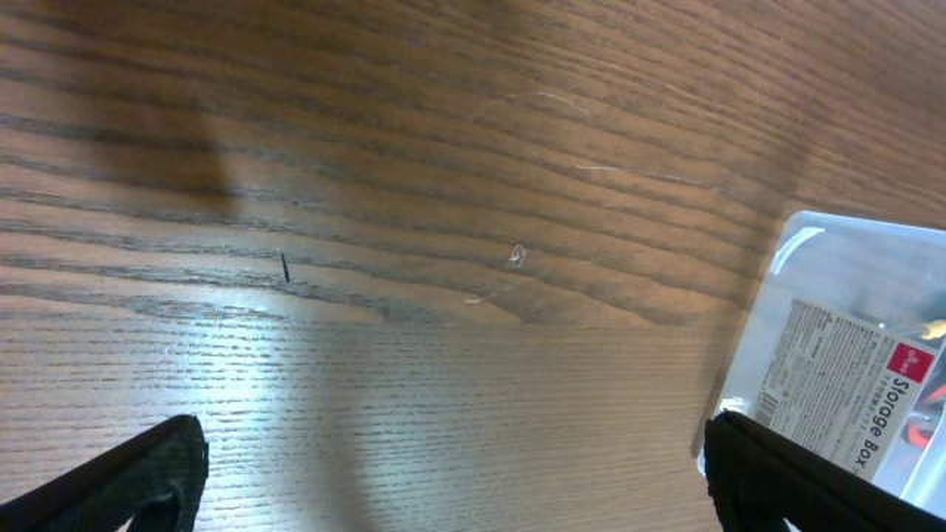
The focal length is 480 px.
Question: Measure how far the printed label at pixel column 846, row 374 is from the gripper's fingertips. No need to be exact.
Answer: Distance from the claw tips to the printed label at pixel column 846, row 374 is estimated at 20 cm.

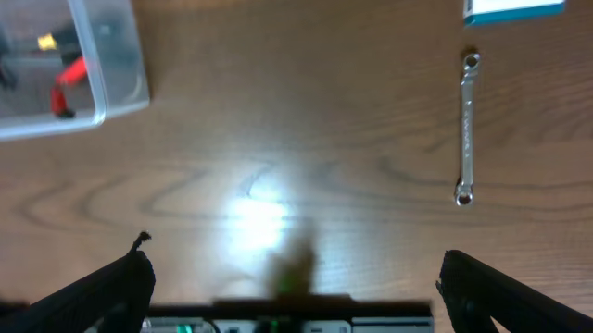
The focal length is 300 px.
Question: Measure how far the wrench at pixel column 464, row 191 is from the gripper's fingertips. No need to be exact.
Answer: Distance from the claw tips to the wrench at pixel column 464, row 191 is estimated at 31 cm.

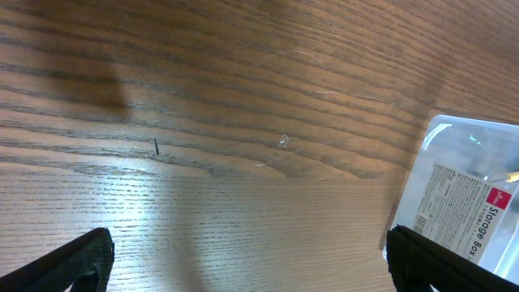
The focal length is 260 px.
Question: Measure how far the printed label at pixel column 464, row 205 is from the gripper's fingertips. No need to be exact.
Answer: Distance from the claw tips to the printed label at pixel column 464, row 205 is estimated at 20 cm.

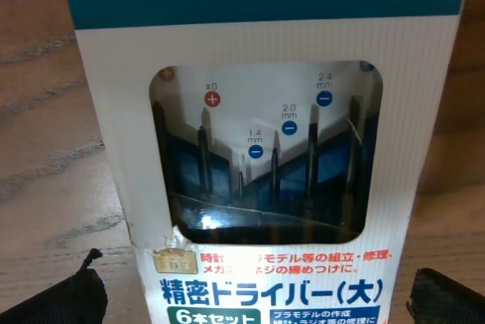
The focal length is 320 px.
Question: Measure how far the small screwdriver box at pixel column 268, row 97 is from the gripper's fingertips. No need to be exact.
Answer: Distance from the claw tips to the small screwdriver box at pixel column 268, row 97 is estimated at 6 cm.

